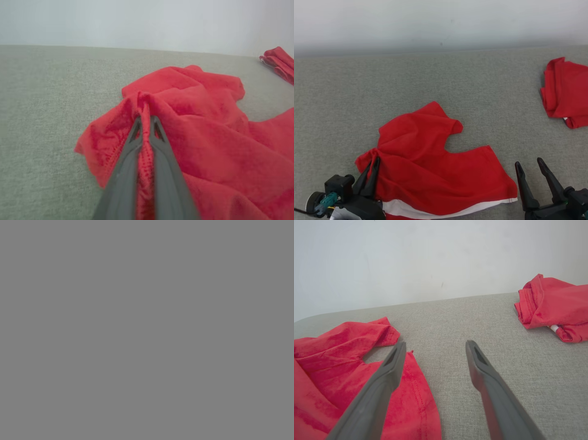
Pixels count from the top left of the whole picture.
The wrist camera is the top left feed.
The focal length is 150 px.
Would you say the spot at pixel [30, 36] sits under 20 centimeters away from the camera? No
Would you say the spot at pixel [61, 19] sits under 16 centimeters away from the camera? No
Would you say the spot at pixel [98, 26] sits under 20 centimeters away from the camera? No
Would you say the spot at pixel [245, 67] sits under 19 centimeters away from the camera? No
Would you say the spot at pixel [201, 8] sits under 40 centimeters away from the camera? No
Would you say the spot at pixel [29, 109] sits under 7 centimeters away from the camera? No
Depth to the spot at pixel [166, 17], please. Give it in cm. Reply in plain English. Roughly 48.4 centimeters from the viewpoint.
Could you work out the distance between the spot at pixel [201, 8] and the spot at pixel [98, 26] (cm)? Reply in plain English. Best guess: 34.1 centimeters.
